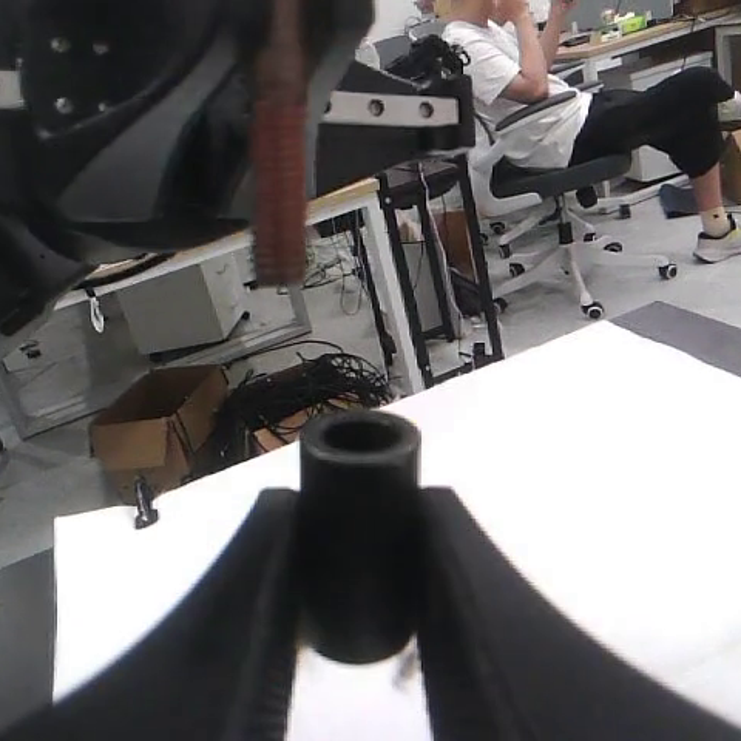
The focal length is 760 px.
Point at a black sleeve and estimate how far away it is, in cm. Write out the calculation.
Pixel: (358, 527)
Edges: (358, 409), (358, 664)
Size in pixels = 664 - 409 = 255 px
Real size ~ 3.6 cm
Distance from the camera = focal length * real size / size in pixels = 760 * 3.6 / 255 = 10.7 cm
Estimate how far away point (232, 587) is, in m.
0.09
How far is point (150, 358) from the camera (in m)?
2.96
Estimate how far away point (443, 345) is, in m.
2.49
